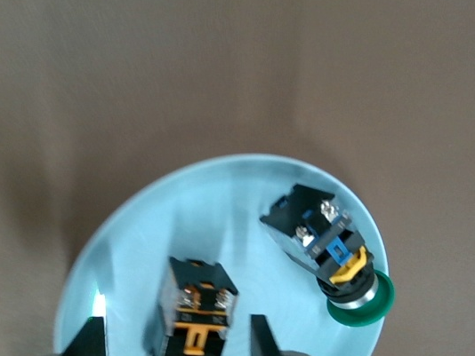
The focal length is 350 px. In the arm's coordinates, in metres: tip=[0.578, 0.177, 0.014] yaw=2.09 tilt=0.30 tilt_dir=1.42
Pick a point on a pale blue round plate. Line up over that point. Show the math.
Pale blue round plate: at (135, 249)
Where the gripper would land: (178, 330)
Error right in the image ≈ -0.016 m
Error up in the image ≈ 0.034 m
Image right, in the arm's axes = (cos(yaw), sin(yaw)) = (cos(2.09), sin(2.09)) = (-0.496, 0.868)
Image up, in the arm's axes = (-sin(yaw), cos(yaw)) = (-0.868, -0.496)
Move = error right × image right + error up × image up = -0.016 × (-0.496, 0.868) + 0.034 × (-0.868, -0.496) = (-0.022, -0.031) m
Goal = tip + move = (0.578, 0.177) + (-0.022, -0.031) = (0.556, 0.146) m
Length of the move = √((-0.022)² + (-0.031)²) = 0.038 m
Already lined up (within 0.02 m)? 0.038 ≥ 0.02, so no
